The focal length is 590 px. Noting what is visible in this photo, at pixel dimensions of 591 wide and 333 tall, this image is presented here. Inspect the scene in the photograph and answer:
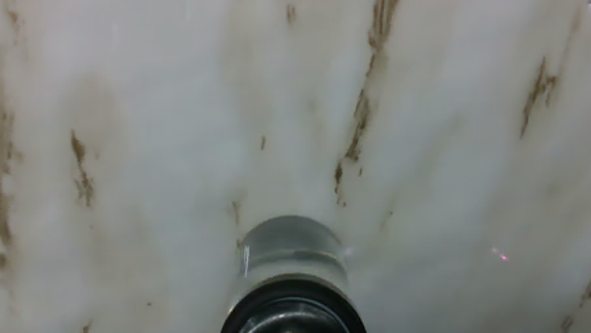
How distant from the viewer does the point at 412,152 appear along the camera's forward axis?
33.8 cm

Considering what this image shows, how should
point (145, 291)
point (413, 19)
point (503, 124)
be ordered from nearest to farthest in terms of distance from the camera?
point (413, 19) < point (503, 124) < point (145, 291)

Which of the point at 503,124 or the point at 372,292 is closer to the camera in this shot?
the point at 503,124

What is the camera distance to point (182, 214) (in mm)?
349

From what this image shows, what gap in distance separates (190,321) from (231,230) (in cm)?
7.0

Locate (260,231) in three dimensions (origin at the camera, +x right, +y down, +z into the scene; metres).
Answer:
(-0.020, 0.038, 0.344)

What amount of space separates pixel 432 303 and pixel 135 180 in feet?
0.649

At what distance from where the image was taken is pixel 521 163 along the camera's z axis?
341mm

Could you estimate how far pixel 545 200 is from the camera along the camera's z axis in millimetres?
350

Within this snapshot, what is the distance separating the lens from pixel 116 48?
0.312m

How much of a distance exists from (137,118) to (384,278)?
17.6cm

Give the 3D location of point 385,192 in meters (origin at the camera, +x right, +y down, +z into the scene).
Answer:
(0.053, 0.015, 0.346)

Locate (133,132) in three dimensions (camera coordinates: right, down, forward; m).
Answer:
(-0.089, -0.018, 0.329)

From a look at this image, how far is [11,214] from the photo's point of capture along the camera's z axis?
0.346 m

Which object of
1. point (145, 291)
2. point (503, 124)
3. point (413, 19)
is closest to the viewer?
point (413, 19)

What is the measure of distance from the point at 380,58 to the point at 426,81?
28mm

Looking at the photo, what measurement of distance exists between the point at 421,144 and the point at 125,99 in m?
0.164

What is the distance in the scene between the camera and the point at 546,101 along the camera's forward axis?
0.327 m

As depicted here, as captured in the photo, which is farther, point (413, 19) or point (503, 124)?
point (503, 124)

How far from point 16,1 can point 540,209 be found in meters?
0.308

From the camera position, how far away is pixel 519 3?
1.009 feet

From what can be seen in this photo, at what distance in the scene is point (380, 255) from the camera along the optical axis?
36.2cm

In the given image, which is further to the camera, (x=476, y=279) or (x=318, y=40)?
(x=476, y=279)
